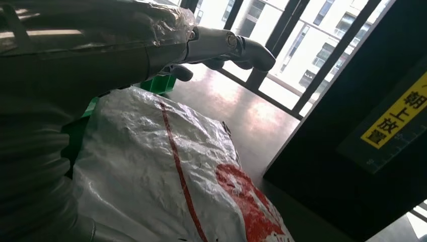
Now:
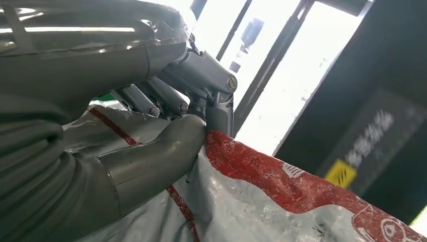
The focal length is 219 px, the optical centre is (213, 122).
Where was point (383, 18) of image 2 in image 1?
out of view
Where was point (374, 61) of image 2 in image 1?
out of view
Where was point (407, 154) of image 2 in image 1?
out of view
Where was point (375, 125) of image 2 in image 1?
out of view
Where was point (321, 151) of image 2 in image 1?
[411, 61]
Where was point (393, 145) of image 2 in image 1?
out of view
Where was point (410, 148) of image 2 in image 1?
out of view
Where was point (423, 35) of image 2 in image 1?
out of view
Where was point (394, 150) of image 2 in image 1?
out of view
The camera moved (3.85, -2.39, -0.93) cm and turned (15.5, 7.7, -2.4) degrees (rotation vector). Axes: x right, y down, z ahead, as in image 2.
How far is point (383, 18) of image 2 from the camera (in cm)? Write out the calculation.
Match in image 1: out of view, so can't triangulate
Depth by eye ~ 22.1 cm
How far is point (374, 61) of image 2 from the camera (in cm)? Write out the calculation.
Match in image 1: out of view, so can't triangulate
Depth by eye ~ 22.6 cm
